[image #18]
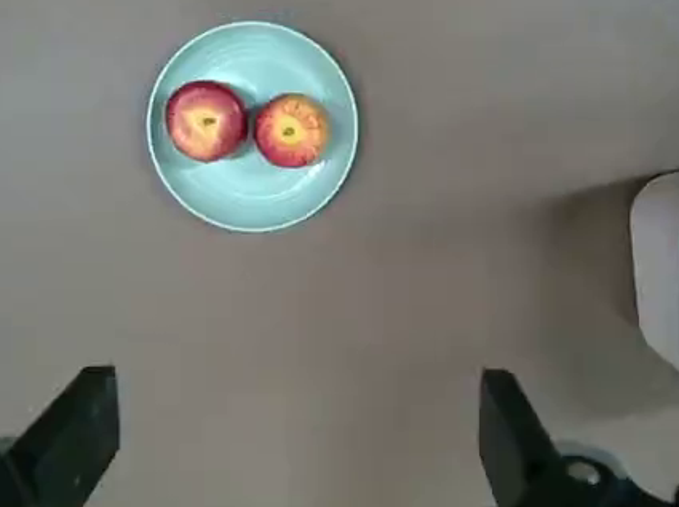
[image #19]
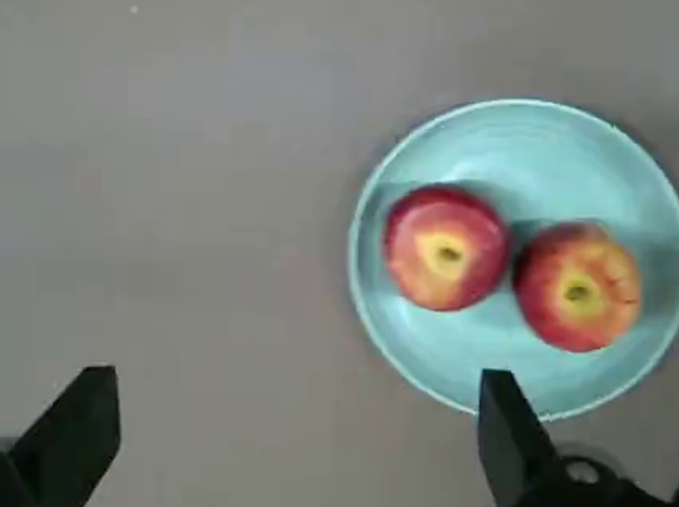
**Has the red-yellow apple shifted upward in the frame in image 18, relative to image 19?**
yes

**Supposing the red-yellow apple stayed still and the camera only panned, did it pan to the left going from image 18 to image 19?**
yes

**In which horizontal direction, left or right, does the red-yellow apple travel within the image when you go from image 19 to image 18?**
left

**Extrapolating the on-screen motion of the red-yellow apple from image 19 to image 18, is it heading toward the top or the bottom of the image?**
the top

